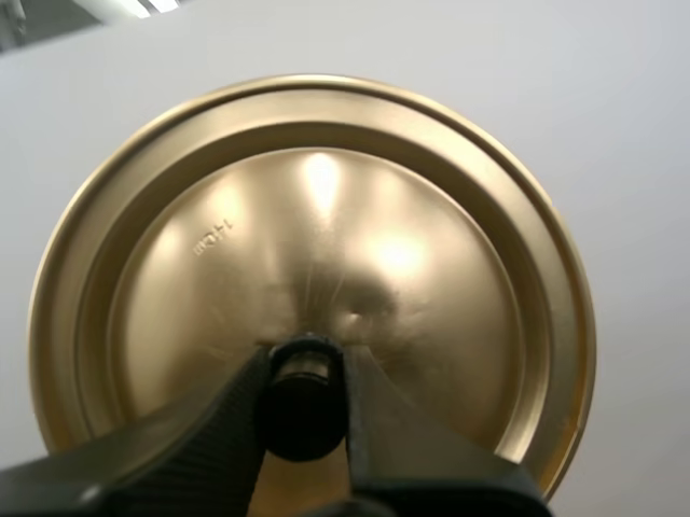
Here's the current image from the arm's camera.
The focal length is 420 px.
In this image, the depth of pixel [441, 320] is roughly 14.8 cm.
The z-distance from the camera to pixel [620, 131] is 33.9 cm.
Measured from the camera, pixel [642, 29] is 33.5 cm away.
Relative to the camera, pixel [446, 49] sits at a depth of 32.6 cm.
